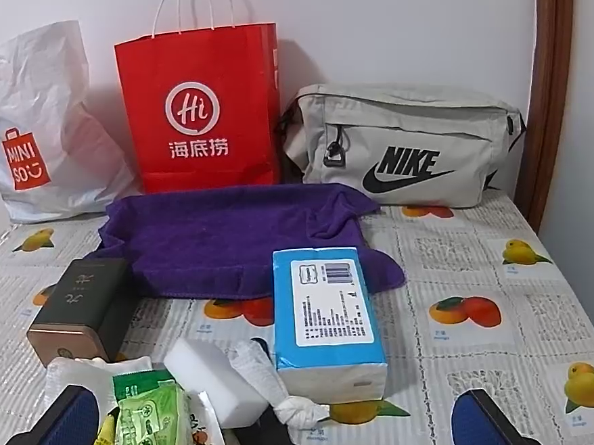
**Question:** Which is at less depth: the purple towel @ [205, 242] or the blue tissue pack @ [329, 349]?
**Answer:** blue tissue pack

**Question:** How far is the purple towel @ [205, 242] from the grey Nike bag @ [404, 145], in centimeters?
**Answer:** 31.8

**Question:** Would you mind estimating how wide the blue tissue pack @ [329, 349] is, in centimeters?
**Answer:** 8.6

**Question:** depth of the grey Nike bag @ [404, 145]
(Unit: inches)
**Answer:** 22.4

